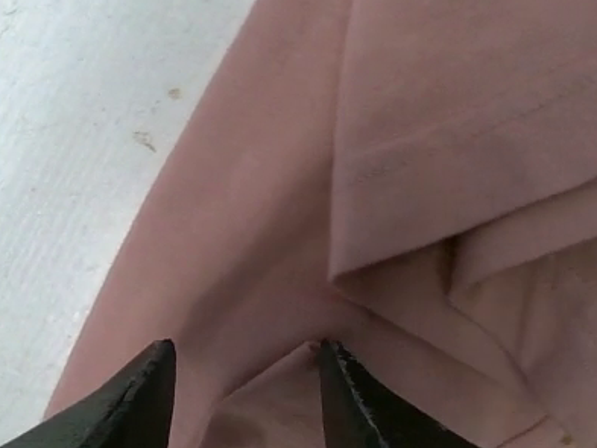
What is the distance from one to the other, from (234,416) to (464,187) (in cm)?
9.0

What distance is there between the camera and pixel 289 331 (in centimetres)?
16.2

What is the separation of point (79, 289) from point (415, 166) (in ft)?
0.334

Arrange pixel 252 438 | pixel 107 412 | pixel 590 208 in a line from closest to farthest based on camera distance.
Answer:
pixel 107 412
pixel 590 208
pixel 252 438

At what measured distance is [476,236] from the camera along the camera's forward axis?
5.23 inches

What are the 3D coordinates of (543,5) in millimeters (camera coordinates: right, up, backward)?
(51, 46, -127)

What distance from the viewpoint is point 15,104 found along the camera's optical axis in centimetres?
16.2

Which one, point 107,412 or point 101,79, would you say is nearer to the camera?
point 107,412

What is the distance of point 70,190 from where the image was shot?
164mm

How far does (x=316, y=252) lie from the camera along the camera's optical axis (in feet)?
0.515

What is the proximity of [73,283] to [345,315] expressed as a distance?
79mm

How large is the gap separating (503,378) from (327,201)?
6.7 cm

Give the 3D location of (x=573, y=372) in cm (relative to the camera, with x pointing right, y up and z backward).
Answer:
(6.6, -3.6, -14.3)

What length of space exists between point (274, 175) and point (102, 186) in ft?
0.159

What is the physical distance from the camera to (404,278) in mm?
149

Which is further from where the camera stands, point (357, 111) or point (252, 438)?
point (252, 438)

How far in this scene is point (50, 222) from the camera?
0.167 m

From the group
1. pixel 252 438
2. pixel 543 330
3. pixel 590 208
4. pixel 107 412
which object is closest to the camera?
pixel 107 412

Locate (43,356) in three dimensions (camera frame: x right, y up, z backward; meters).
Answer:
(-0.077, -0.040, -0.175)

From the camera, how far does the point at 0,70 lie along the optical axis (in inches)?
6.31

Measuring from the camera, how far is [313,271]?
158mm

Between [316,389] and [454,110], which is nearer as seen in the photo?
[454,110]

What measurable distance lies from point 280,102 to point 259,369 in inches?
2.89
